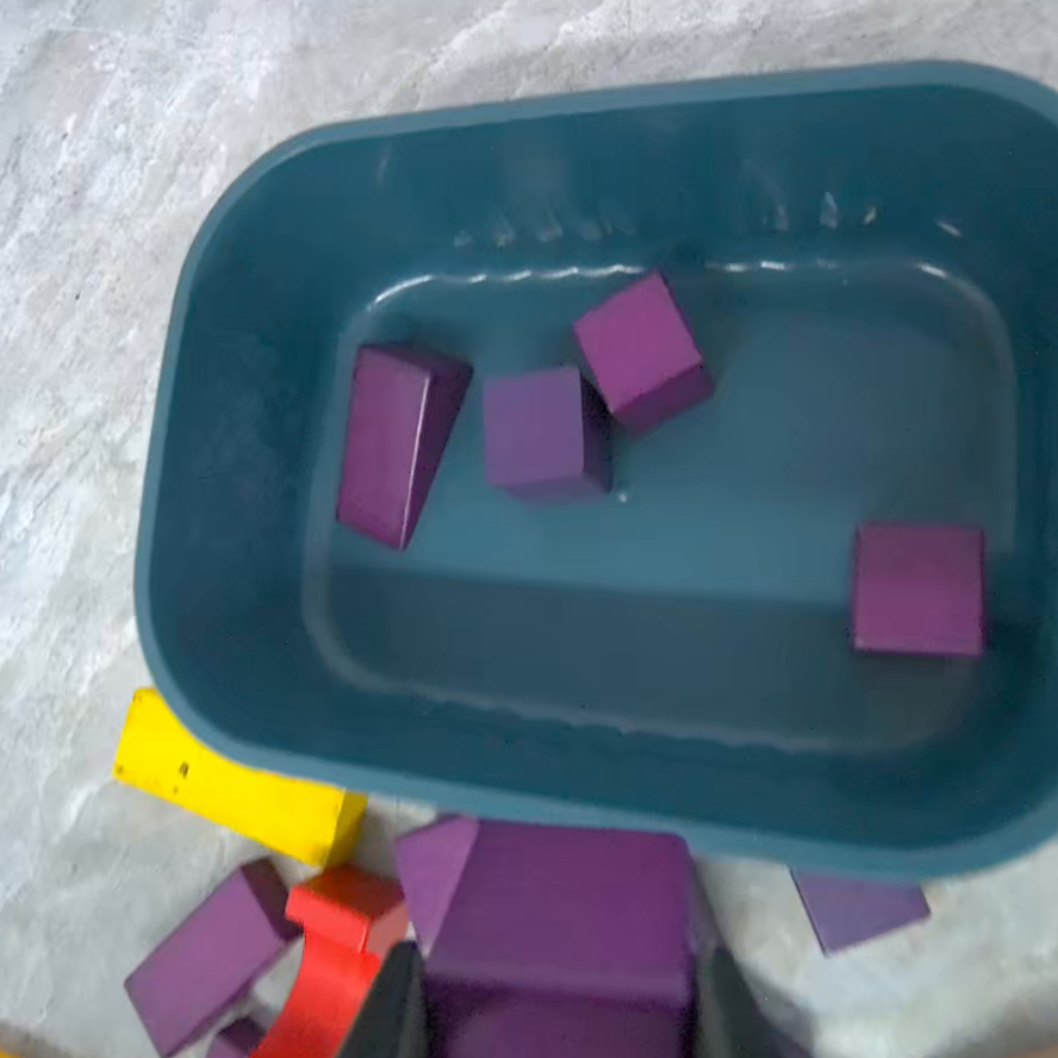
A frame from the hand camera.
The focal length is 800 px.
Q1. I'm trying to figure out the layout here. Is the purple cube at pixel (633,334) on the left or the right of the long purple brick at pixel (236,934) in the photo?
A1. right

Q2. To bring the long purple brick at pixel (236,934) to the dark teal plastic tub at pixel (903,235), is the motion to the right or to the left in the image?
A2. right

Q3. Answer up or down. In the frame, which way is the long purple brick at pixel (236,934) from the purple cube at pixel (633,334)?
A3. down

Q4. Is the purple cube at pixel (633,334) thinner than 0.06 metres in width?
A4. Yes.

Q5. For moving the dark teal plastic tub at pixel (903,235) to the long purple brick at pixel (236,934), state the direction in the image: up or down.
A5. down

Q6. I need to know whether the long purple brick at pixel (236,934) is narrow enough for fingers that open to 0.013 metres. Is it?
A6. No.

